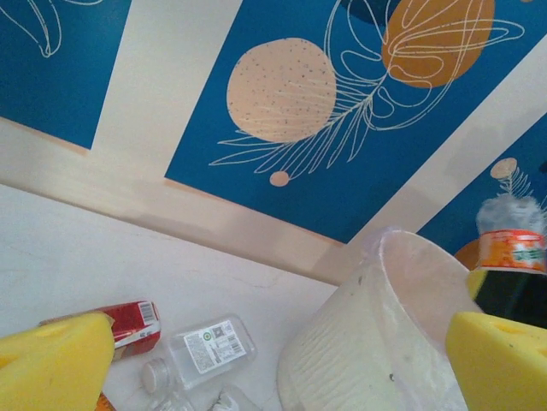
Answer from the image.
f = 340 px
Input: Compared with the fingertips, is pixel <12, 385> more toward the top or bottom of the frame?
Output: Bottom.
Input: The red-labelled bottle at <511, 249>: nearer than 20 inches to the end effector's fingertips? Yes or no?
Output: Yes.
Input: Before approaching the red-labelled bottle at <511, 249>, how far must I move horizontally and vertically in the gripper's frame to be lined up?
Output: Right by 9.5 inches and down by 4.6 inches.
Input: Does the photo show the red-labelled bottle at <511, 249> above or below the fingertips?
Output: Above.
